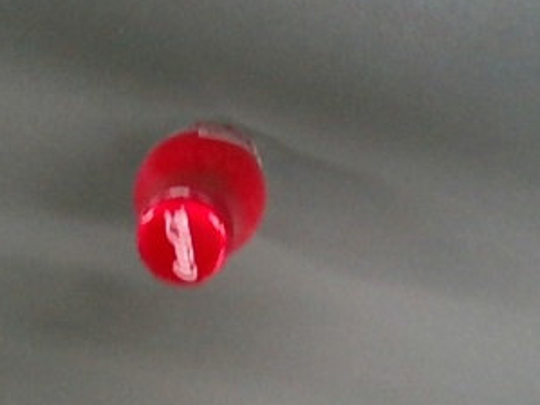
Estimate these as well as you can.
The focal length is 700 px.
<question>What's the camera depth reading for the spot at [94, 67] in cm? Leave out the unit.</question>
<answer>36.3</answer>
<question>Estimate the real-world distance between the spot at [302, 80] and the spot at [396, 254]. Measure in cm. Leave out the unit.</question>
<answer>10.8</answer>
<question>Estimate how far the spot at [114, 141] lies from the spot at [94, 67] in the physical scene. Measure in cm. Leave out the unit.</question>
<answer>4.0</answer>
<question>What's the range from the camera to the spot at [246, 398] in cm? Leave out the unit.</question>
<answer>39.5</answer>
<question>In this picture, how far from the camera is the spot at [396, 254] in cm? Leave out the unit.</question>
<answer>38.7</answer>
